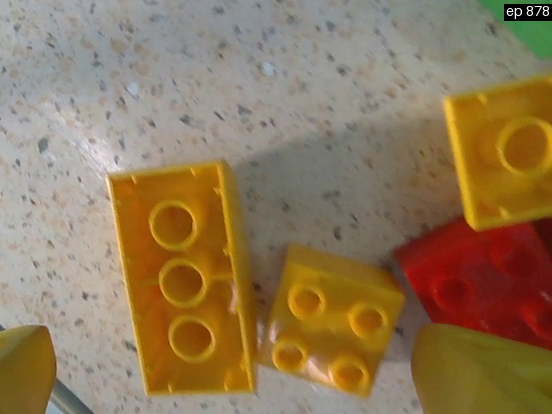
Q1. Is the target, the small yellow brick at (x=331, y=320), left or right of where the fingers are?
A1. right

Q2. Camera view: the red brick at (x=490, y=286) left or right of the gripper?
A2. right

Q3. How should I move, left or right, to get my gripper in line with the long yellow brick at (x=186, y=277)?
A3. left

